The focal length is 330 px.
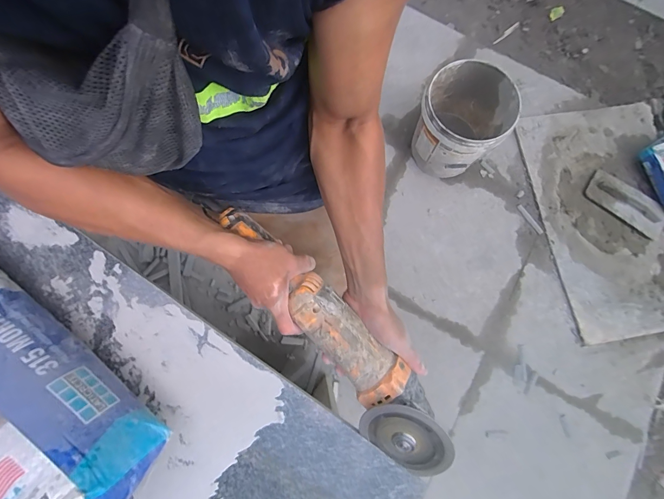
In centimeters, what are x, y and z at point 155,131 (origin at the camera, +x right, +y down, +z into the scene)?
(-13.7, -9.2, 25.3)

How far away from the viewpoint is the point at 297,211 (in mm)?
517

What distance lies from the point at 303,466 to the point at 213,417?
0.406 ft

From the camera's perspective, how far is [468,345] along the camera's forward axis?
1175 millimetres

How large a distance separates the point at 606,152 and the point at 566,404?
0.940m

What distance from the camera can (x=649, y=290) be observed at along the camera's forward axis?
45.98 inches

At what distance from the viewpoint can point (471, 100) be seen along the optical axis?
122.4cm

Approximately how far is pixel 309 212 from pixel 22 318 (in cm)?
36.1

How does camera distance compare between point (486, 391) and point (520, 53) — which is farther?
point (520, 53)

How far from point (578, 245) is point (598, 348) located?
1.159ft

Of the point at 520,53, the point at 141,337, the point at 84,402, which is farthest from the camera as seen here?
the point at 520,53

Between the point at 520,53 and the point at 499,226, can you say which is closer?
the point at 499,226

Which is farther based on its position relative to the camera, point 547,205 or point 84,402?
point 547,205

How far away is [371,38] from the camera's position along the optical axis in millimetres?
245

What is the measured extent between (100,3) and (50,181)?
7.15 inches

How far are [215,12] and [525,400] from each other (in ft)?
4.399

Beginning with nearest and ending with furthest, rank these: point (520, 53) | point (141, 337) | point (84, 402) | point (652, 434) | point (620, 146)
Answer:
point (84, 402) < point (141, 337) < point (652, 434) < point (620, 146) < point (520, 53)

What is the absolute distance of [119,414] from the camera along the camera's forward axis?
0.341m

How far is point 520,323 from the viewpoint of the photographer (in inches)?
47.12

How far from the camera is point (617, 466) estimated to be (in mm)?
1084

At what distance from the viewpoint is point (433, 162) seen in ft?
3.943

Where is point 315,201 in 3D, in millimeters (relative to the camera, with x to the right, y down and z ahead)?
(-25, -74, 499)

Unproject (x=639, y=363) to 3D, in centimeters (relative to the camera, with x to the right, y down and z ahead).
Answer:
(103.0, 37.6, 115.3)
